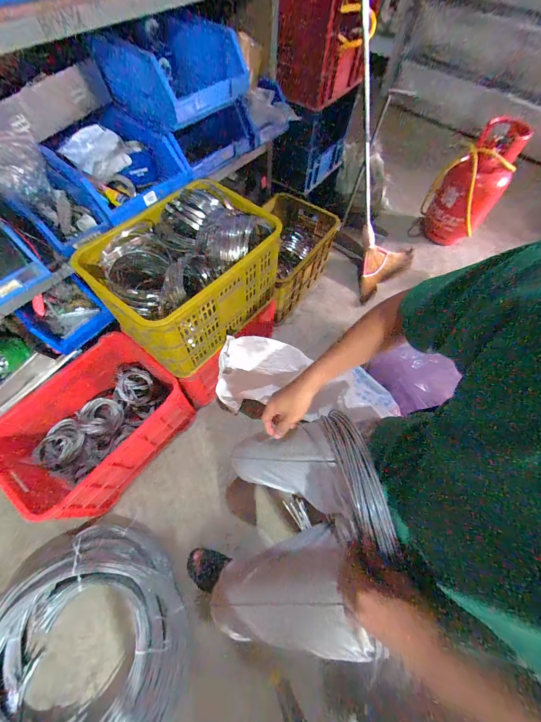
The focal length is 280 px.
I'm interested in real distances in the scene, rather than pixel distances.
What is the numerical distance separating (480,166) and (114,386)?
1.989 metres

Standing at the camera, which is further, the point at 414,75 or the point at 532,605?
the point at 414,75

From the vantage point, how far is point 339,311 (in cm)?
155.7

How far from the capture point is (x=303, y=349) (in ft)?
5.068

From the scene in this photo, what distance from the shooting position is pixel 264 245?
847 millimetres

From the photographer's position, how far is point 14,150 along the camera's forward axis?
73.1 cm

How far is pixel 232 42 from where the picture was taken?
76.9 centimetres

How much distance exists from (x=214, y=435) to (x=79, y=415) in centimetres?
53.1

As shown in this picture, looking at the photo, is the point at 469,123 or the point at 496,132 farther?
the point at 469,123

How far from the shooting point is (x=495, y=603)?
1.086 feet

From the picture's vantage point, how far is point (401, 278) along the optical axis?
1649 mm

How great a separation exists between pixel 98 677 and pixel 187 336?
1.068 meters

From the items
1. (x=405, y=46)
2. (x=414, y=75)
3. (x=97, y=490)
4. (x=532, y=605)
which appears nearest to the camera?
(x=532, y=605)

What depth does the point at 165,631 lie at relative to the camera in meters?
0.874

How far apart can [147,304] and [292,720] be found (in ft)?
4.343

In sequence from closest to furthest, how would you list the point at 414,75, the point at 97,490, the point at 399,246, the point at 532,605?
the point at 532,605, the point at 97,490, the point at 414,75, the point at 399,246

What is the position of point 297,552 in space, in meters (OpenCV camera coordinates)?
(0.050, 0.356, 0.522)

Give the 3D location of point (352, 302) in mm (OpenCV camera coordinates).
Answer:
(467, -332, 1591)

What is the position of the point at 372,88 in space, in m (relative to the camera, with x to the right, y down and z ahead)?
(0.415, -1.106, 1.139)

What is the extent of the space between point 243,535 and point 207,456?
0.362m

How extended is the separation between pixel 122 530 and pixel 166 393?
0.512 meters

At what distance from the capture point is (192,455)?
1235 mm

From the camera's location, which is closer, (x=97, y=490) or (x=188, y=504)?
(x=97, y=490)
